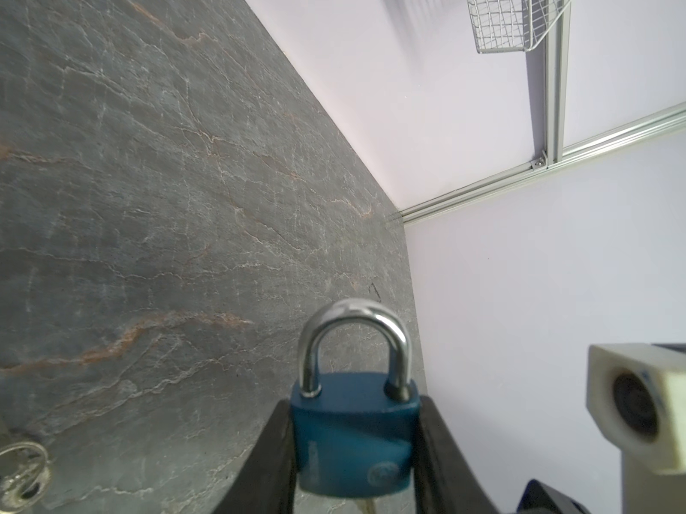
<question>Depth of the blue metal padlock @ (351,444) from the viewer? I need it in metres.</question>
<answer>0.078 metres.</answer>
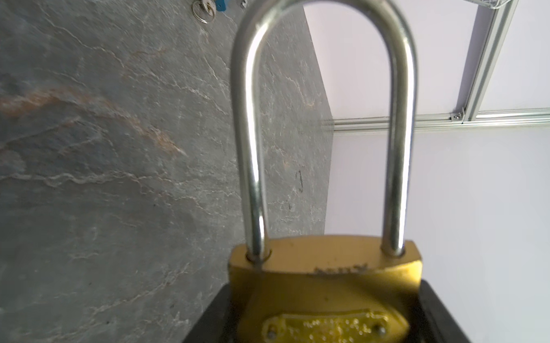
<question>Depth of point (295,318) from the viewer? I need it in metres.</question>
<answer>0.073 metres.</answer>
